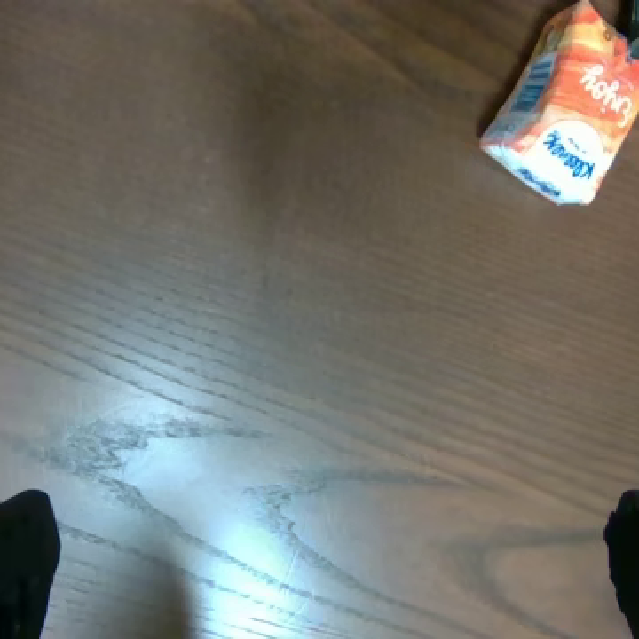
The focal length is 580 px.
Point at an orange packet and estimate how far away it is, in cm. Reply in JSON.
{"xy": [558, 132], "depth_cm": 24.4}
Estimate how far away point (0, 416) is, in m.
0.27
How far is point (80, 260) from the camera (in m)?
0.26
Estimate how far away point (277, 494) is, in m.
0.29
